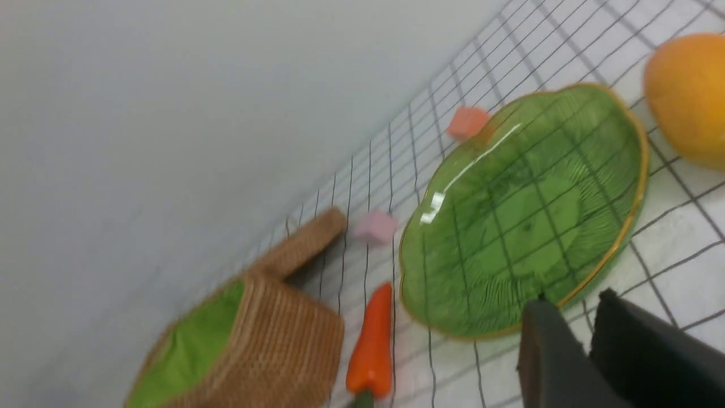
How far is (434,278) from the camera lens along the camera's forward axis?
0.49 m

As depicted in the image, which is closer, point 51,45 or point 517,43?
point 517,43

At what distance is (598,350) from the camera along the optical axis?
0.11 metres

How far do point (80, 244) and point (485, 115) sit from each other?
32.59 inches

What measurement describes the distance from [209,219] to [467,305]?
0.66 metres

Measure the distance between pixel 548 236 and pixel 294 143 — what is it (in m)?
0.55

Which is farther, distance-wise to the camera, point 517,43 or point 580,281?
point 517,43

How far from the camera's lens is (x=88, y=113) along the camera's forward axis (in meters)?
0.80

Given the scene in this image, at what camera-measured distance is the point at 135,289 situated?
1.10 metres

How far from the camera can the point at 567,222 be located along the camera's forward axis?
0.41m

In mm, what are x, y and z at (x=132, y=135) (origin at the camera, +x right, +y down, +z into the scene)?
(-391, -126, 838)

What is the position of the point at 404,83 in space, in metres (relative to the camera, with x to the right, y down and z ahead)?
(0.047, -0.203, 0.798)

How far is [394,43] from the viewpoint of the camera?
757mm

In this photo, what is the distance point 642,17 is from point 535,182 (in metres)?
0.18

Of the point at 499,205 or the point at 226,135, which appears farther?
the point at 226,135

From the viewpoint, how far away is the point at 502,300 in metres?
0.42

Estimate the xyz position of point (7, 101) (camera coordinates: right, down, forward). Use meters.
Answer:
(-0.557, -0.170, 0.782)

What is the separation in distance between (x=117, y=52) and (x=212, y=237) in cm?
38.7

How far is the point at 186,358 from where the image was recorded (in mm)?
689

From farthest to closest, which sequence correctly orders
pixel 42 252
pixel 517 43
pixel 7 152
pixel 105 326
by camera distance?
pixel 105 326 > pixel 42 252 > pixel 7 152 > pixel 517 43

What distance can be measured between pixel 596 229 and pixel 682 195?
6.2cm

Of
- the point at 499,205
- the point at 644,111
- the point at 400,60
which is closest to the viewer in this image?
the point at 644,111

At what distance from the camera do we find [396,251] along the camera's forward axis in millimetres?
599
